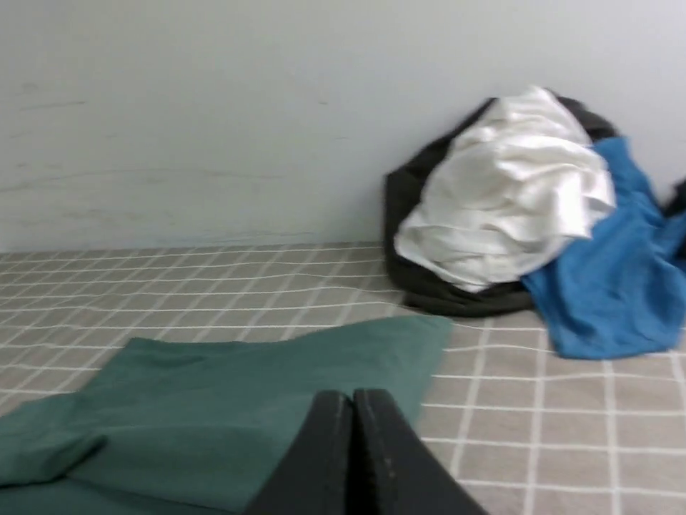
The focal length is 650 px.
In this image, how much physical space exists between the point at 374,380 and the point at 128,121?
1.961ft

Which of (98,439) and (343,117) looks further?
(343,117)

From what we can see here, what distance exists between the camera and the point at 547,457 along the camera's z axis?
1.397 ft

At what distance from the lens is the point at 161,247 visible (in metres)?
0.966

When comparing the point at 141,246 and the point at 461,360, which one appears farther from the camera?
the point at 141,246

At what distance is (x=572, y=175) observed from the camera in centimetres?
59.5

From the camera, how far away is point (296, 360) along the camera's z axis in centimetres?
52.0

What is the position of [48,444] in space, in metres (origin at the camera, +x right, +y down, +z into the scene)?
(-0.200, 0.127, 0.438)

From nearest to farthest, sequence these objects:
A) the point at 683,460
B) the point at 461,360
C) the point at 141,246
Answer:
the point at 683,460 < the point at 461,360 < the point at 141,246

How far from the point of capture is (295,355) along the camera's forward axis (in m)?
0.529

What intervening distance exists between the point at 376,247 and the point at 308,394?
1.306 ft

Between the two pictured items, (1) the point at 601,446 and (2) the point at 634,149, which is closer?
(1) the point at 601,446

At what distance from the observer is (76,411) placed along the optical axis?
541mm

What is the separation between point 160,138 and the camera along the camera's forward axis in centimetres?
88.3

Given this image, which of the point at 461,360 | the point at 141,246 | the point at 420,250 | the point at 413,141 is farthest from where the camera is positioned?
the point at 141,246

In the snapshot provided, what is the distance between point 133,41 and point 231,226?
0.878 ft

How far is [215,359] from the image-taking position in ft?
1.939

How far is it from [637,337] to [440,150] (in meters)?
0.310

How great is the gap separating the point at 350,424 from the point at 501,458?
0.365m

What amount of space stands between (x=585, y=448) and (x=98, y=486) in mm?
318

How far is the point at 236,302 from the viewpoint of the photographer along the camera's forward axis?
2.448ft

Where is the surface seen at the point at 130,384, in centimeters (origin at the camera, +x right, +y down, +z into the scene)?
(-19.8, 11.8, 60.1)

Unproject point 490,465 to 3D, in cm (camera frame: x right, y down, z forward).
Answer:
(9.7, 13.7, 42.7)
